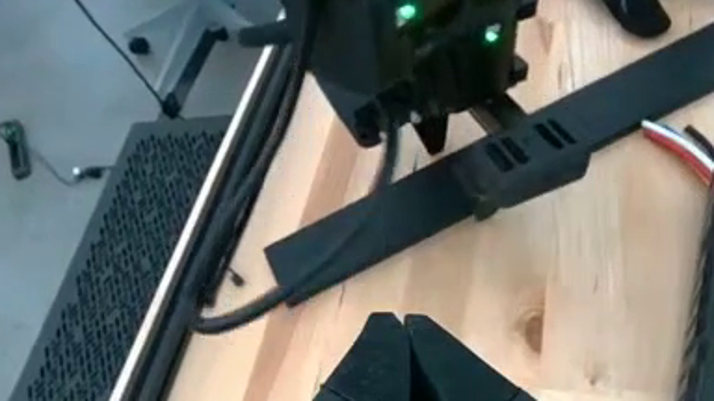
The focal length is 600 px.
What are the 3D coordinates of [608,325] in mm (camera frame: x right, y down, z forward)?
(146, 73, 344)

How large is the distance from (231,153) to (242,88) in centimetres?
147.3

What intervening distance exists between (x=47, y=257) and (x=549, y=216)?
163.8 cm

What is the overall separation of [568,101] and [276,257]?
240 millimetres

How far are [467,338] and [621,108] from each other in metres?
0.203

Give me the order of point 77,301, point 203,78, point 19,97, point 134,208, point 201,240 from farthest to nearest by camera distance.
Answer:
point 19,97 → point 203,78 → point 134,208 → point 77,301 → point 201,240

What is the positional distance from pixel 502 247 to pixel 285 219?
16.0 centimetres

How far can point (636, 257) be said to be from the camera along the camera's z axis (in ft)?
1.201

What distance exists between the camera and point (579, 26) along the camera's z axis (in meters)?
0.500

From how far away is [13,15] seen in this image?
259.1 cm

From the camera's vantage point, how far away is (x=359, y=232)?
16.67 inches

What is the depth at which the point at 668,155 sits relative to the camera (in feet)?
1.331

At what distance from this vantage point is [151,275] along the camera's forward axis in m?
0.796

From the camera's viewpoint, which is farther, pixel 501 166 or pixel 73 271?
pixel 73 271

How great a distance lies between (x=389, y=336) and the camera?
0.092 meters

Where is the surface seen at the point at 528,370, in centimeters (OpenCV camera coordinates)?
(9.9, 9.8, 33.9)

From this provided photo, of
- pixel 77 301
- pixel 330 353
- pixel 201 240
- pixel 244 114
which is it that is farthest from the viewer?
pixel 77 301

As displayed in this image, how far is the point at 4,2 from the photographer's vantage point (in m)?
2.681

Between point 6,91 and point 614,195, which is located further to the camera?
point 6,91

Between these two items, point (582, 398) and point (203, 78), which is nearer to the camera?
point (582, 398)

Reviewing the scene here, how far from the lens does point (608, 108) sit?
1.411ft

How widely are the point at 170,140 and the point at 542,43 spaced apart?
634mm

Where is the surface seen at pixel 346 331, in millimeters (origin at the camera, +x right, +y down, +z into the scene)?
(-6, 84, 382)
